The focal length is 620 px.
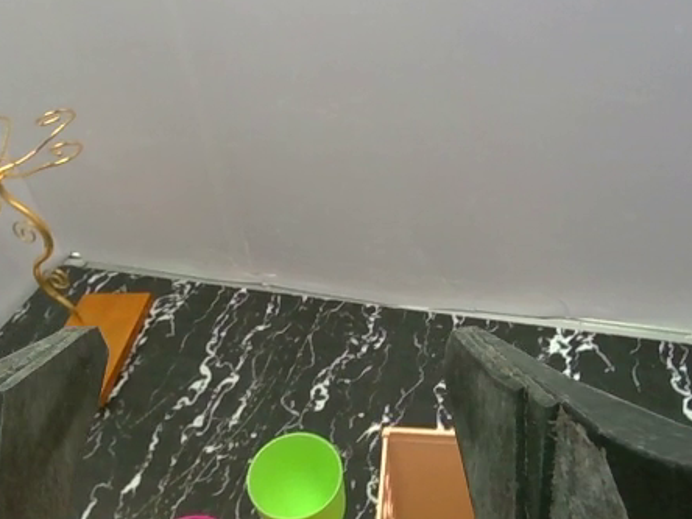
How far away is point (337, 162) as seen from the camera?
0.821m

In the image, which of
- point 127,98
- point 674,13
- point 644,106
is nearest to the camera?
point 674,13

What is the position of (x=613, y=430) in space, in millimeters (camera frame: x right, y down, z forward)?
(35, 23, 83)

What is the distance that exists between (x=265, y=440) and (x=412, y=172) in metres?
0.384

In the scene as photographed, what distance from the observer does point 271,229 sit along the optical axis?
926 millimetres

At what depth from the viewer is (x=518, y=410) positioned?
10.6cm

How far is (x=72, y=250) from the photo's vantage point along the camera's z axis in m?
1.097

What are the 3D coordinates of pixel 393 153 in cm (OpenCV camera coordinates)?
(5.9, -13.4, 78.7)

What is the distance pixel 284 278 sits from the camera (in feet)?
3.167

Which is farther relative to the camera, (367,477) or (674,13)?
(367,477)

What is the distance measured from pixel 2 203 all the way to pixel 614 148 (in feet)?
2.832

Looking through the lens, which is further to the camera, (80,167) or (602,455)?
(80,167)

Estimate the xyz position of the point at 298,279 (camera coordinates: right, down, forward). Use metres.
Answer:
(-0.076, 0.032, 0.958)

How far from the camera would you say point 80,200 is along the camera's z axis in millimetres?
1014

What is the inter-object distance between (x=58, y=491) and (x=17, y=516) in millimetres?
20

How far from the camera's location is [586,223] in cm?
77.1

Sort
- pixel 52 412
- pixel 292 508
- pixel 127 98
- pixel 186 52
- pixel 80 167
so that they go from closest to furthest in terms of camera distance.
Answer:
pixel 52 412 < pixel 292 508 < pixel 186 52 < pixel 127 98 < pixel 80 167

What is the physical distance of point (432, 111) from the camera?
737mm

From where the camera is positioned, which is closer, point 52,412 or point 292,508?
point 52,412

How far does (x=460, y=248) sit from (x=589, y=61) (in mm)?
290

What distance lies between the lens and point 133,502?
69.5cm

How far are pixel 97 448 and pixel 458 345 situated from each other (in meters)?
0.741

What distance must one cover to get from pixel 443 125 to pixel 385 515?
1.574 feet
